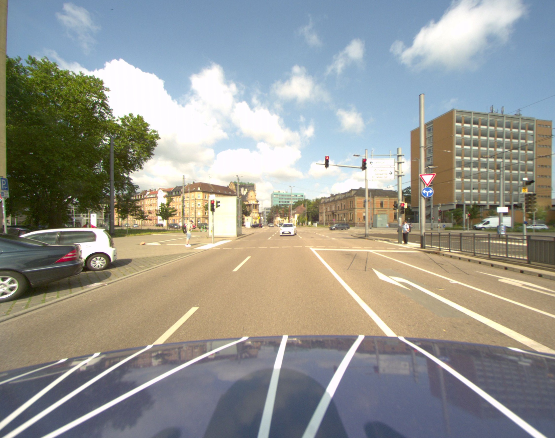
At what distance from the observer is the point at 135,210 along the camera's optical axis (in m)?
27.4

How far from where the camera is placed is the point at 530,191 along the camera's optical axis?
244ft

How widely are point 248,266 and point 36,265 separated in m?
5.35

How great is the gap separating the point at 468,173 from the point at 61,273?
9354 cm

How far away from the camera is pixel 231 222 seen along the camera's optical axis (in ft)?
74.8

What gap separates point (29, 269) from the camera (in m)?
4.83

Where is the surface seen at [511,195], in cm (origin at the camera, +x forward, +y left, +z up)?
(7292, -7889, 796)

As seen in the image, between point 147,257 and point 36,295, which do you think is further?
point 147,257

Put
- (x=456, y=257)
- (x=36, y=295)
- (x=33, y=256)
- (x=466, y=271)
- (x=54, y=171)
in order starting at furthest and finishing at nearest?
(x=54, y=171), (x=456, y=257), (x=466, y=271), (x=36, y=295), (x=33, y=256)

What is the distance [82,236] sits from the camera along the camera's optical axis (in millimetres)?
7499

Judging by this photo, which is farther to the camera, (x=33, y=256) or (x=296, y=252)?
(x=296, y=252)

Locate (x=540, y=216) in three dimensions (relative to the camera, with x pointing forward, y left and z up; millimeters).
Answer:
(50926, -62298, 580)

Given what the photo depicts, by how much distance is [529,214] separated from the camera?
192 feet

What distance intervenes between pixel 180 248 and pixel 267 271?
31.5 feet

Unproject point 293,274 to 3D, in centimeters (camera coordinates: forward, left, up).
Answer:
(710, -53, -177)

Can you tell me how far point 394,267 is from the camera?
805 cm

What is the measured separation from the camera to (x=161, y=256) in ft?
38.6

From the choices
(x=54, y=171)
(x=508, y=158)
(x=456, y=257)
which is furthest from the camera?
(x=508, y=158)

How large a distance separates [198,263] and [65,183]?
2190 centimetres

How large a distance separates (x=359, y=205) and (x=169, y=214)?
2382 inches

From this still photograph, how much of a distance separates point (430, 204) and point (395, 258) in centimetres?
8206

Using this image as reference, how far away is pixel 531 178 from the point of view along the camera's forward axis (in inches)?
2933

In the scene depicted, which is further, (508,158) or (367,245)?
(508,158)
